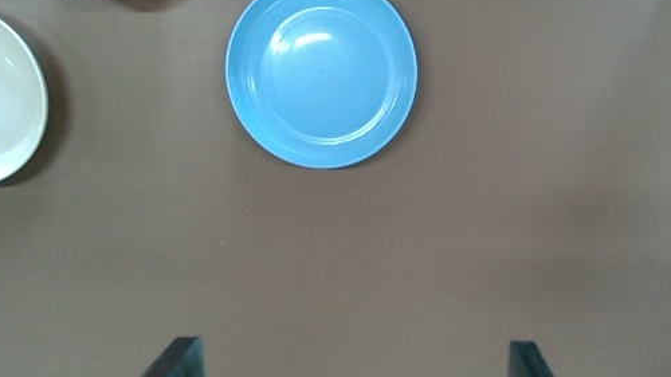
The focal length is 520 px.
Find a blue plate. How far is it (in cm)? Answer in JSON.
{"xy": [321, 54], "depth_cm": 55.5}
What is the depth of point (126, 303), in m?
0.611
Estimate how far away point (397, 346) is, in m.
0.606
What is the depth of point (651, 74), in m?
0.547
